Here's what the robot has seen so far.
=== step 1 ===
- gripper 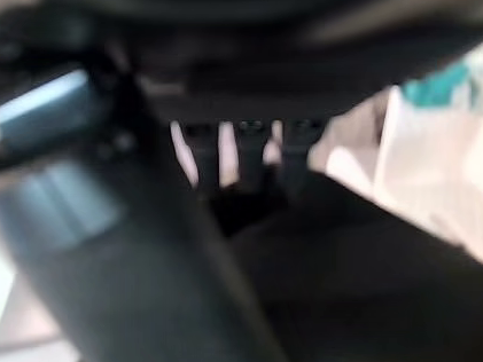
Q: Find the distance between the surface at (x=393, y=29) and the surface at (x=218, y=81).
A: It comes to 0.032 meters.
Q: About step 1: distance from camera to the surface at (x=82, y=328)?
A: The camera is 0.066 meters from the surface at (x=82, y=328).
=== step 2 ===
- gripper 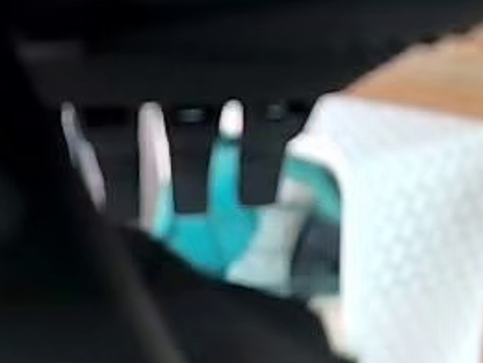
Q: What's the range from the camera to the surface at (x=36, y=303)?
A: 0.060 meters, roughly.
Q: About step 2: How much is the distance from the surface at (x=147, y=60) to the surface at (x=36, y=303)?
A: It comes to 0.038 meters.
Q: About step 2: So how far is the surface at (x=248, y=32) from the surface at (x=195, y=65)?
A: Approximately 0.014 meters.
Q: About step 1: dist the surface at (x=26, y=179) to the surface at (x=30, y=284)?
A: Close to 0.023 meters.
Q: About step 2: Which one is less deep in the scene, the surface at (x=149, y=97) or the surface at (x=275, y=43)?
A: It looks like the surface at (x=275, y=43) is nearer.
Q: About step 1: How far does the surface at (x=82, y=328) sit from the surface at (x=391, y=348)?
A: Straight line: 0.090 meters.
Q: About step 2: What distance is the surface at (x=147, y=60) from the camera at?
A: About 0.080 meters.
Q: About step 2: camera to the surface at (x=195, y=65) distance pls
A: I'd estimate 0.083 meters.
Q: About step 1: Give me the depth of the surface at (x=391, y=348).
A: Roughly 0.105 meters from the viewpoint.
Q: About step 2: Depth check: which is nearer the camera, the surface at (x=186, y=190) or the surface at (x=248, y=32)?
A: The surface at (x=248, y=32) is nearer.
